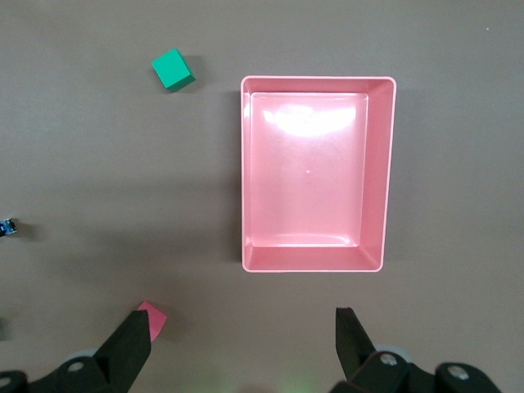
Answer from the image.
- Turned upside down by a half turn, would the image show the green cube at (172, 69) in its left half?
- no
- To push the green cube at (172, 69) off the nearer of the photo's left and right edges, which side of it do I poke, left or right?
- right
